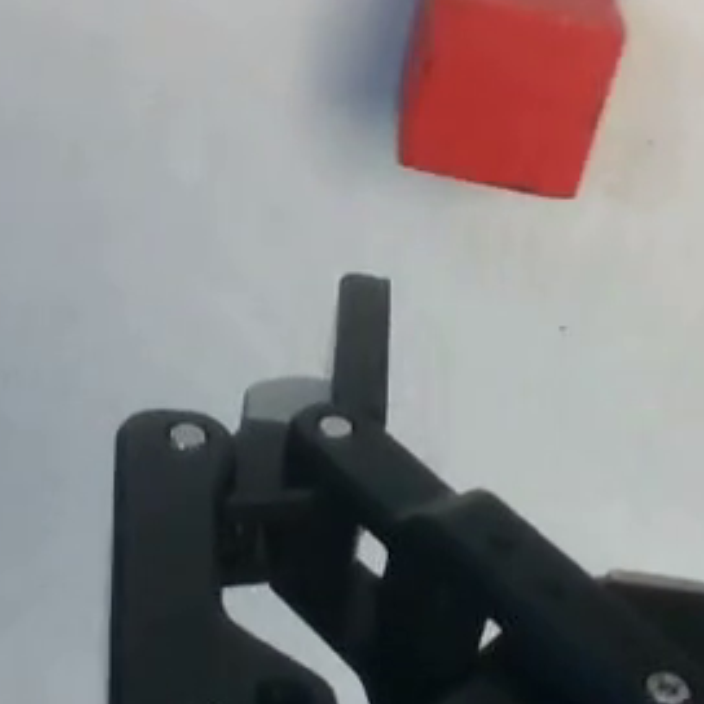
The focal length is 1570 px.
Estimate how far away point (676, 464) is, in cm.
55.3
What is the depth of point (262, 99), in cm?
46.7
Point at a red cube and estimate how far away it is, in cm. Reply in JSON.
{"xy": [513, 60], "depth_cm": 41.0}
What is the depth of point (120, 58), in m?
0.46
